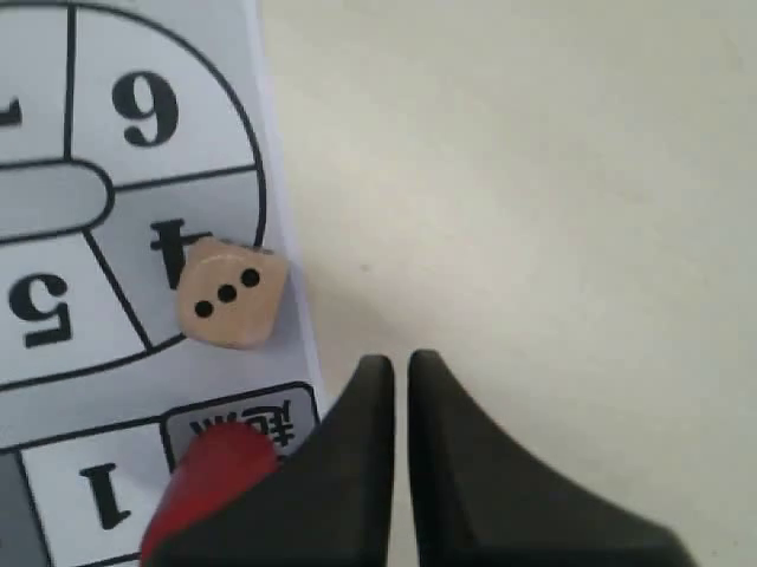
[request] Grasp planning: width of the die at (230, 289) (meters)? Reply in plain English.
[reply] In reality, the die at (230, 289) is 0.029 m wide.
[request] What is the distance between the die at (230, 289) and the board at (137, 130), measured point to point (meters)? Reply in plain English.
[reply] The vector from the die at (230, 289) to the board at (137, 130) has a length of 0.065 m.
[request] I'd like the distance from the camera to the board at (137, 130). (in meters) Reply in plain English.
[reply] By my estimate, the board at (137, 130) is 0.193 m from the camera.
